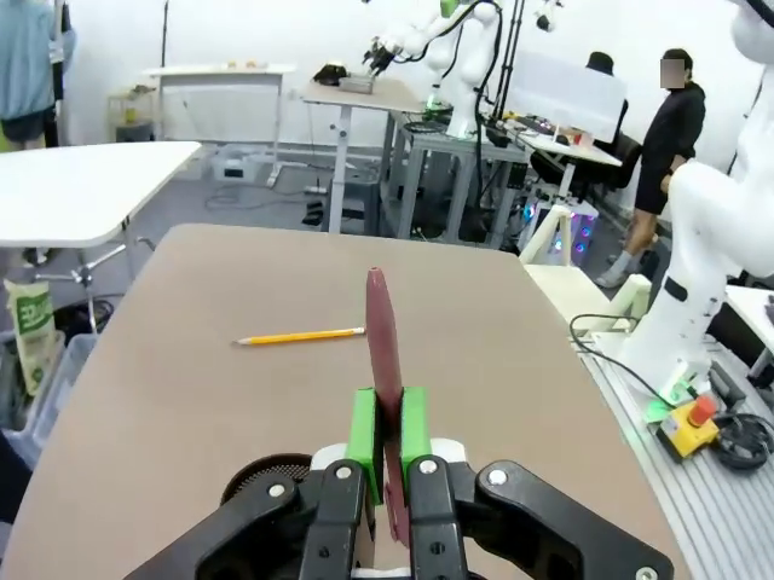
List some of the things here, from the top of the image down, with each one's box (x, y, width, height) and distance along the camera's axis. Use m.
white table: [144, 64, 151, 123]; 3.094 m
white table: [302, 77, 121, 156]; 2.333 m
white table: [518, 132, 104, 66]; 2.215 m
black office chair: [572, 133, 70, 69]; 2.881 m
white table: [0, 141, 201, 188]; 0.733 m
clear plastic bin: [212, 144, 61, 40]; 3.315 m
clear plastic bin: [174, 145, 42, 36]; 3.358 m
green and white bag: [4, 280, 52, 116]; 1.202 m
white table: [726, 285, 48, 92]; 0.869 m
clear plastic bin: [0, 332, 64, 137]; 1.041 m
clear plastic bin: [33, 334, 66, 116]; 1.437 m

